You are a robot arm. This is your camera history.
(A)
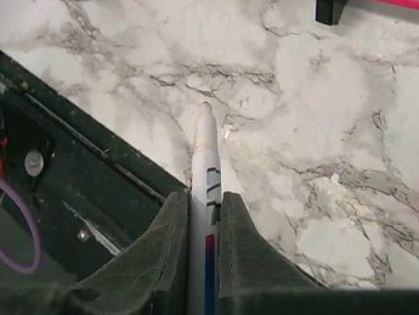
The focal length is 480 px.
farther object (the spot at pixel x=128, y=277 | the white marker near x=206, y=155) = the white marker near x=206, y=155
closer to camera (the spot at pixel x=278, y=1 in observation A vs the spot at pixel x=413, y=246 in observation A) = the spot at pixel x=413, y=246 in observation A
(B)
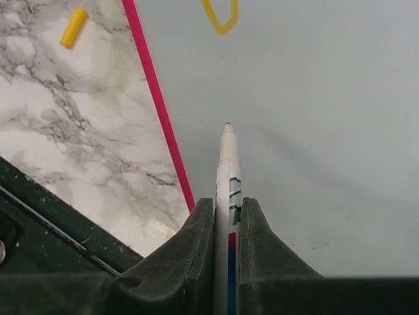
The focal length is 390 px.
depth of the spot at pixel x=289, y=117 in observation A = 35.9 cm
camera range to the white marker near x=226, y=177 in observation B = 15.3 cm
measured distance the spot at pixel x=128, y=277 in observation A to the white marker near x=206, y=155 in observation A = 7.8 cm
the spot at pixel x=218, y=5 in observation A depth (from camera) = 39.2 cm
